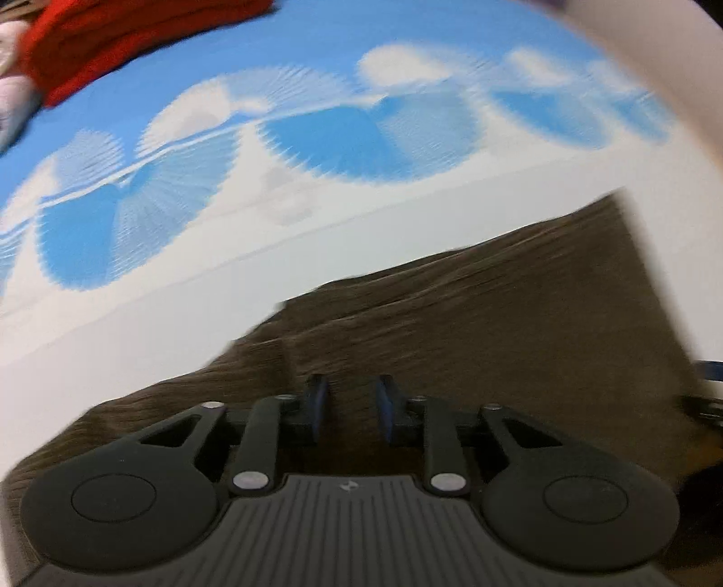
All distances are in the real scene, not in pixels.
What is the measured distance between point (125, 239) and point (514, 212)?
1.180 ft

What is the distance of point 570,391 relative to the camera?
0.161 metres

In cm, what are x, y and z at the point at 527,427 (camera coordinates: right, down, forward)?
(4.9, 3.6, 8.1)

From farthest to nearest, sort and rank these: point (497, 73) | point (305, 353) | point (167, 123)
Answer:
point (497, 73) → point (167, 123) → point (305, 353)

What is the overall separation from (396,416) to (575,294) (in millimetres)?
149

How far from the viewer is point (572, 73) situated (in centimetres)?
42.3

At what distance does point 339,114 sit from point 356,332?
0.276 metres

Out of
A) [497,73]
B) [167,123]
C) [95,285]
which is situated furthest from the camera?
[497,73]

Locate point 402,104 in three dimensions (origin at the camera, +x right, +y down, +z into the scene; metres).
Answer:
(0.057, -0.225, 0.335)

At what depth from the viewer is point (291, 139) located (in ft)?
1.014

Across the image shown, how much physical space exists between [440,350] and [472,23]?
28.29 inches

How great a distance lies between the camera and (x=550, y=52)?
459 mm

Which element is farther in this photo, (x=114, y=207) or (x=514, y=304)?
(x=114, y=207)

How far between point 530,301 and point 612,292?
0.248 ft

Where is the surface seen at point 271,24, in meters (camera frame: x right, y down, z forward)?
(-0.157, -0.533, 0.471)

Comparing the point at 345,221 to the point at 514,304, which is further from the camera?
the point at 345,221

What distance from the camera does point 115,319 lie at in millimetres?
227

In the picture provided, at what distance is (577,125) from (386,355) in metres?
0.443

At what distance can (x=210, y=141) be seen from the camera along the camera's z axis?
313 mm

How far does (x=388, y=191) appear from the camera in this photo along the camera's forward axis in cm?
27.7

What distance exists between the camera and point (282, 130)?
315mm

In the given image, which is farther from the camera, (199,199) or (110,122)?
(110,122)

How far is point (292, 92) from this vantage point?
34.9cm
